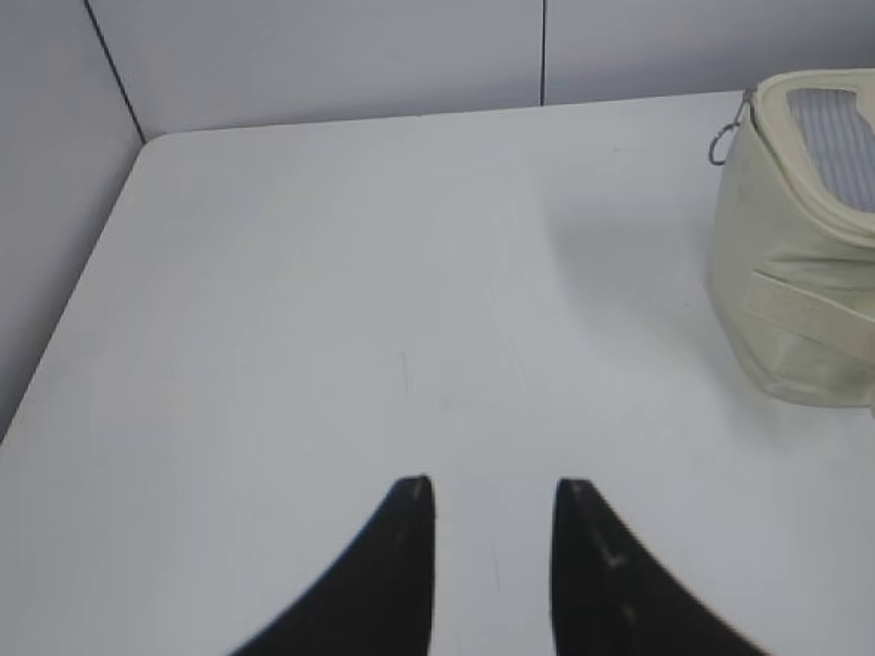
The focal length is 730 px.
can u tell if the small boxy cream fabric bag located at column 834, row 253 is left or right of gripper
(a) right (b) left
(a) right

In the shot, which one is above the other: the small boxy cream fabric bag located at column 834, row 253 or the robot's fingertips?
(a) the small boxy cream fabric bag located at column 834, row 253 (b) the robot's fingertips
(a) the small boxy cream fabric bag located at column 834, row 253

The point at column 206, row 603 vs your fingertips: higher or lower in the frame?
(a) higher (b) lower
(b) lower

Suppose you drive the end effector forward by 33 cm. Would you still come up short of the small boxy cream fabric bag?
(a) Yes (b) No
(b) No

